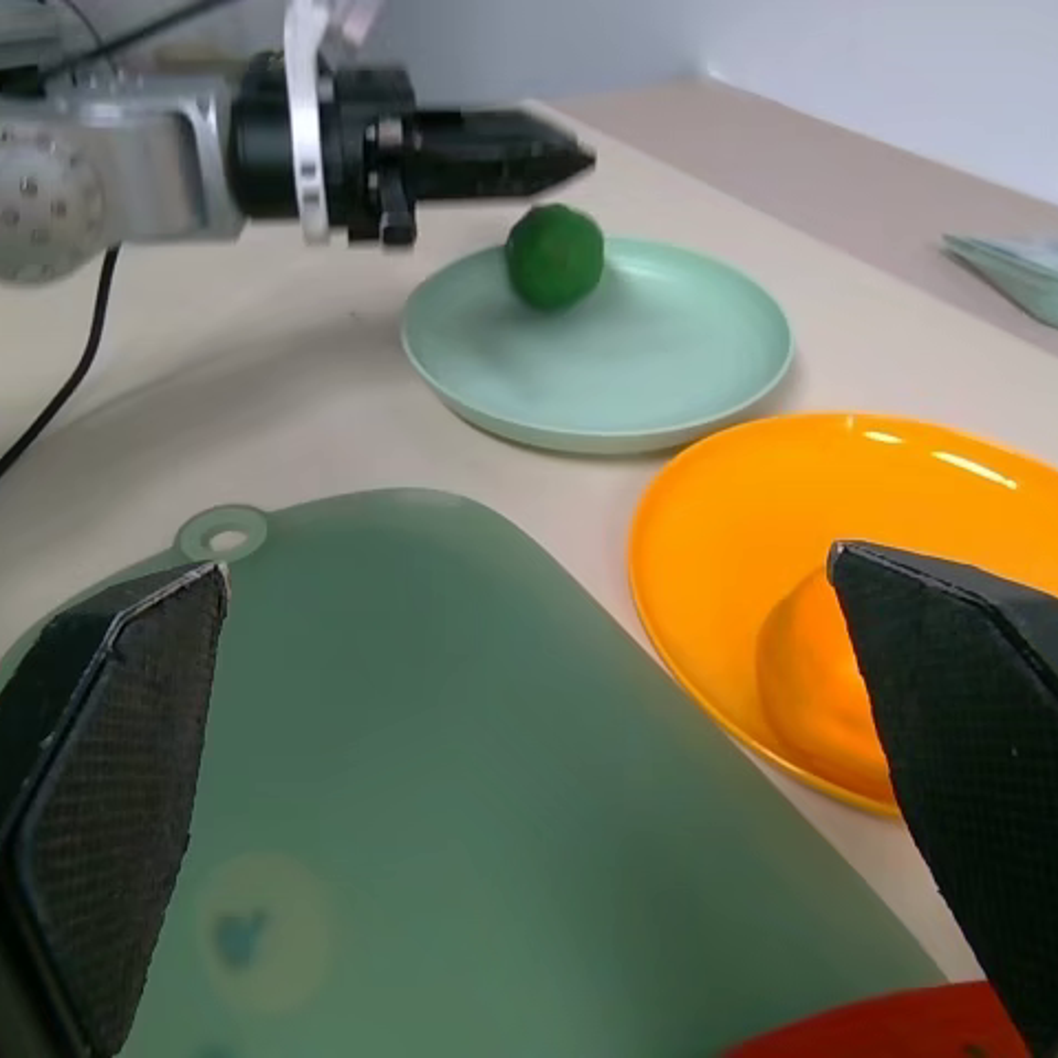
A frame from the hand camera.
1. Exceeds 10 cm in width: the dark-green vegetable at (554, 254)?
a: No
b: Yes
a: No
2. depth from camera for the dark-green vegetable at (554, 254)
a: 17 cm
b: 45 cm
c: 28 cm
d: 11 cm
b: 45 cm
